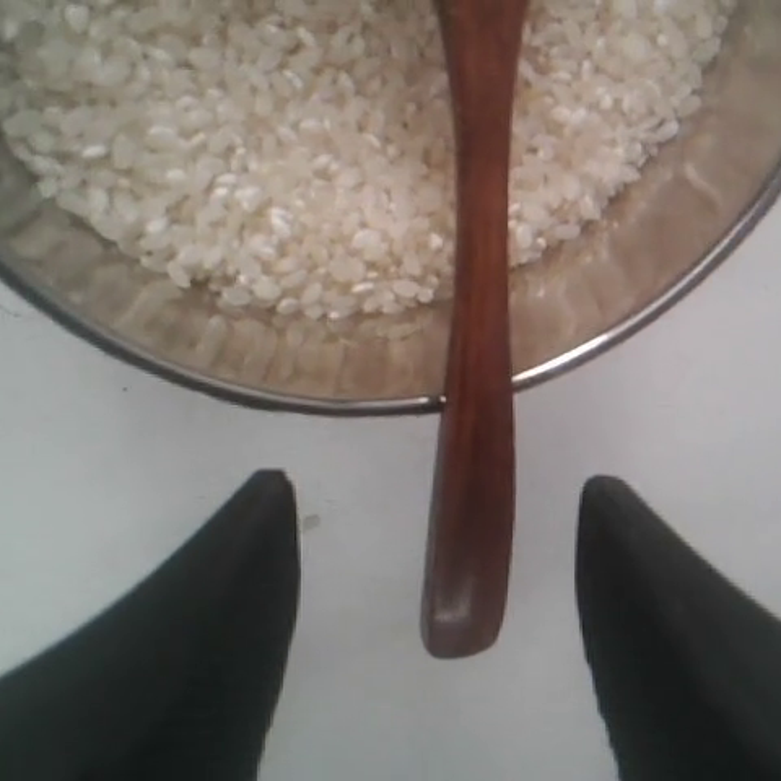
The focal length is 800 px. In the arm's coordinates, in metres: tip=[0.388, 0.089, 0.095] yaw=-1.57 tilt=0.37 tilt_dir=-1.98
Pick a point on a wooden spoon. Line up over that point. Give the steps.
Wooden spoon: at (472, 495)
Where the gripper would land: (318, 318)
Error right in the image ≈ 0.010 m
Error up in the image ≈ 0.000 m
Image right, in the arm's axes = (cos(yaw), sin(yaw)) = (cos(-1.57), sin(-1.57)) = (0.001, -1.000)
Image up, in the arm's axes = (-sin(yaw), cos(yaw)) = (1.000, 0.001)
Move = error right * image right + error up * image up = 0.010 * (0.001, -1.000) + 0.000 * (1.000, 0.001) = (0.000, -0.010) m
New position = tip + move = (0.388, 0.089) + (0.000, -0.010) = (0.388, 0.079) m
Length of the move = sqrt(0.000^2 + (-0.010)^2) = 0.010 m
Lined up already (within 0.02 m)? 0.010 < 0.02, so yes
